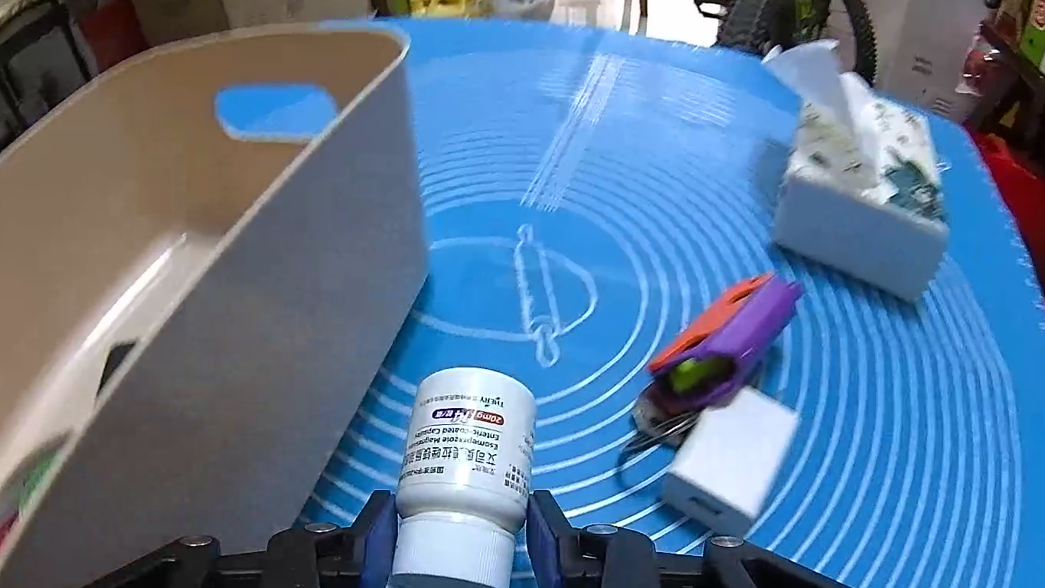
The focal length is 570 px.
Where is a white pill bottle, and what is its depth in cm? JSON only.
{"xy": [467, 457], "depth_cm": 13.3}
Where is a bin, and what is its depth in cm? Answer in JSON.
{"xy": [237, 311], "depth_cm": 12.9}
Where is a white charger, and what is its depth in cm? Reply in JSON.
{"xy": [731, 461], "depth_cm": 17.5}
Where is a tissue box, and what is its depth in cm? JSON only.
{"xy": [857, 197], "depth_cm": 20.9}
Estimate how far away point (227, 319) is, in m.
0.126
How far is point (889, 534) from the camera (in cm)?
16.8
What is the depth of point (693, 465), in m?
0.176
